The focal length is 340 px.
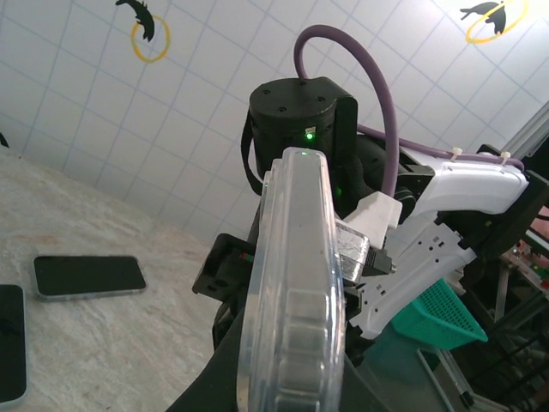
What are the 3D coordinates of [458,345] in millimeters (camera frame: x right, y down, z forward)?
(488, 363, 878)

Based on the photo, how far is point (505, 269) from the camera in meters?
3.182

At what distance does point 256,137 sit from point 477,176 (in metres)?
0.259

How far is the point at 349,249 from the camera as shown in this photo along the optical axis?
14.8 centimetres

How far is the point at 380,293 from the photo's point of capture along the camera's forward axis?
0.487 metres

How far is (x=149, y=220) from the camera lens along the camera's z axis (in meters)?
0.674

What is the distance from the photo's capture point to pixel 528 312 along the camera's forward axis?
2688 millimetres

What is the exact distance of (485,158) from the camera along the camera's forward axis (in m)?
0.391

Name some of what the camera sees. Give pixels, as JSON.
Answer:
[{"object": "clear phone case", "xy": [287, 283]}]

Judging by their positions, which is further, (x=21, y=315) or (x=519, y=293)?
(x=519, y=293)

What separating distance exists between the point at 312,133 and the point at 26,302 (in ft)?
1.376

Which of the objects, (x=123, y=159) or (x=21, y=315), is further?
(x=123, y=159)

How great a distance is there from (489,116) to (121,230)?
0.782 metres

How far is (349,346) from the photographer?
19.10 inches

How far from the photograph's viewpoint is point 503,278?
3.164 meters

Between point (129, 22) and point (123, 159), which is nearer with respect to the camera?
point (129, 22)

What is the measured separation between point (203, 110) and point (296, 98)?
48.5 centimetres

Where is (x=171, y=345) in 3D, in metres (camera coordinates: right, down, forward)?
(-0.145, 0.197, 0.478)
